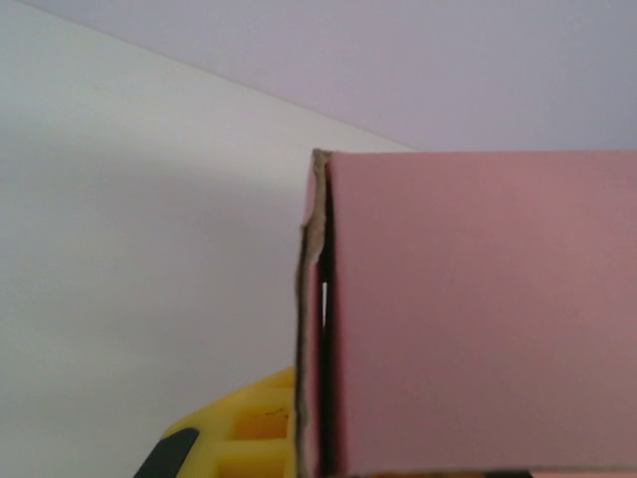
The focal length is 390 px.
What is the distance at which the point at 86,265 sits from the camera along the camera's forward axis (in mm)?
237

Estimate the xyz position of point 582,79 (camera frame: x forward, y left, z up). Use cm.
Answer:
(49.3, -34.1, 20.4)

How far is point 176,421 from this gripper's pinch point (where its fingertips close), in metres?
0.155

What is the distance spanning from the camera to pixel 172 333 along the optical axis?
23.8cm

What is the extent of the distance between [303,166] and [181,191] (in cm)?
14.0

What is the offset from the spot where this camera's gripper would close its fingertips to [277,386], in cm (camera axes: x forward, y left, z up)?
(-1.5, 1.0, 0.5)

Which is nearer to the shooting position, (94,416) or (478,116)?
(94,416)

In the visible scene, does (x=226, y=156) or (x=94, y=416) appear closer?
(x=94, y=416)

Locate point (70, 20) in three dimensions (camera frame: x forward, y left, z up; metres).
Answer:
(0.366, 0.233, 0.207)

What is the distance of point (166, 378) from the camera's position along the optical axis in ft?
0.724

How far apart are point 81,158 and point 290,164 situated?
0.186 metres

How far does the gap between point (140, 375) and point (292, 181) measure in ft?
0.741

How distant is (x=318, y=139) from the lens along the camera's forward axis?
45.3 cm

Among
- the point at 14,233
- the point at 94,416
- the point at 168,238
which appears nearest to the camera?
the point at 94,416

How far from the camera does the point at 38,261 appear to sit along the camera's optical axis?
22.4 cm

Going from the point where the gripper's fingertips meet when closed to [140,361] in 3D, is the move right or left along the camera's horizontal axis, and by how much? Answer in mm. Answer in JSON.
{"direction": "left", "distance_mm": 101}

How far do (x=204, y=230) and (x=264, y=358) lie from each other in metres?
0.106

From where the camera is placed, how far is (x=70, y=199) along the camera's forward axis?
10.12 inches

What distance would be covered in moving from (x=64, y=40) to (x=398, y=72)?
1.140 feet

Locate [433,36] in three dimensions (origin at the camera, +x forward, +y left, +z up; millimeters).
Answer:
(440, -134, 230)

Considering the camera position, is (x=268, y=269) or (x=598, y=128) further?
(x=598, y=128)

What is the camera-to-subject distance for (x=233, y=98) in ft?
1.371

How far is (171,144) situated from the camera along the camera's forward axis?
1.091ft

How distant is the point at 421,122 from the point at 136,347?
1.457 ft

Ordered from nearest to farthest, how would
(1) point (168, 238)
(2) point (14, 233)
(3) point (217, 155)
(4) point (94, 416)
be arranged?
(4) point (94, 416)
(2) point (14, 233)
(1) point (168, 238)
(3) point (217, 155)

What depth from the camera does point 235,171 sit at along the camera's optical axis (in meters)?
0.351

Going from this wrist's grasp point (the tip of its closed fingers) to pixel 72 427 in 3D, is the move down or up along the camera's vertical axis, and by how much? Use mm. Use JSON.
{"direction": "down", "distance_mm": 57}
